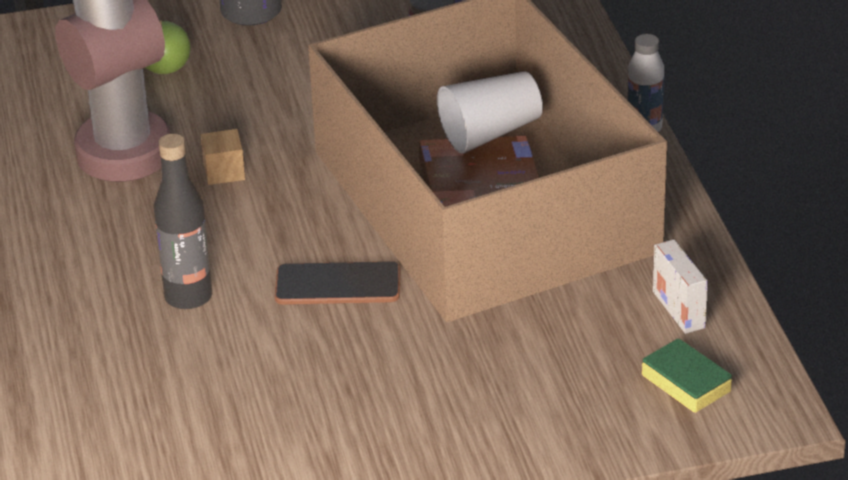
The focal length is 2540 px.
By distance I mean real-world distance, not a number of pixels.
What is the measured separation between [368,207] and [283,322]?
8.81 inches

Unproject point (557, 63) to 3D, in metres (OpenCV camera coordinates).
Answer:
(0.173, -0.229, 3.300)

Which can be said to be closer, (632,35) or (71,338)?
(71,338)

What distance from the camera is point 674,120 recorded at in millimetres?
5027

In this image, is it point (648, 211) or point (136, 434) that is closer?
point (136, 434)

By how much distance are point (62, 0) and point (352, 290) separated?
2495mm

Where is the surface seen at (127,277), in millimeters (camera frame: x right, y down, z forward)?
(-370, 47, 3169)

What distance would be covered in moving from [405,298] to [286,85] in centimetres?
50.2

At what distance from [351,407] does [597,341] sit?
312 mm

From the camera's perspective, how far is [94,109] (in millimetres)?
3304

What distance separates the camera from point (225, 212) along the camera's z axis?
10.729ft

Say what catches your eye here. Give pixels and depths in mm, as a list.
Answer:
- box (679, 286): 3028 mm

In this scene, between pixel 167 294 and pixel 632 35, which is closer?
pixel 167 294

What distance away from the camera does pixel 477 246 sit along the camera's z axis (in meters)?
3.033

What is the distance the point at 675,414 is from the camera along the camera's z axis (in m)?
2.935

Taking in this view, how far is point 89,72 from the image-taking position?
322.7cm

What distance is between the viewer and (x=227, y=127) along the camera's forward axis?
3.422 m

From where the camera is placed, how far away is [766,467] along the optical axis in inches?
113.78
